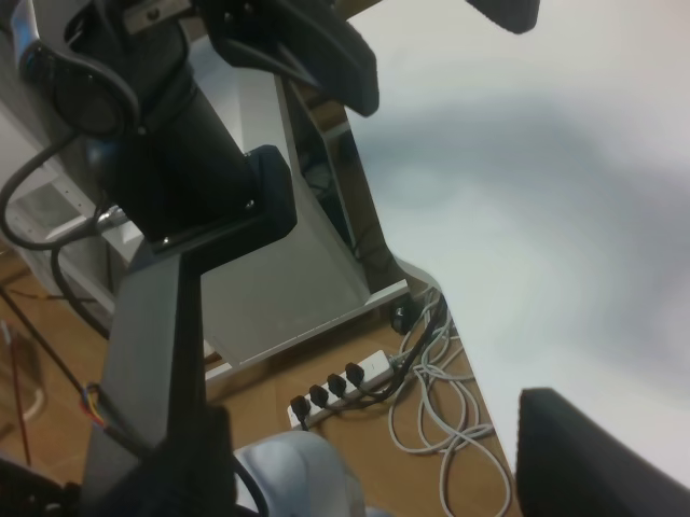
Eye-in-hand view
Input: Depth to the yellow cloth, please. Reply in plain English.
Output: I can't see the yellow cloth here.
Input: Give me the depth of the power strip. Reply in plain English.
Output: Estimated at 1.34 metres.
